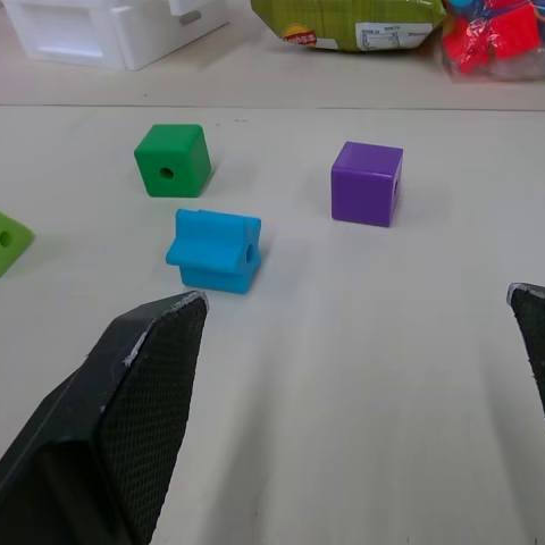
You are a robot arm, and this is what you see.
Input: Give your best guess for how wide the blue block seen at <216, 250> is.
Output: Around 3.6 centimetres, I'd say.
Input: How wide must the gripper open to fit around the purple block seen at <367, 170>?
Output: Around 3.1 centimetres across.
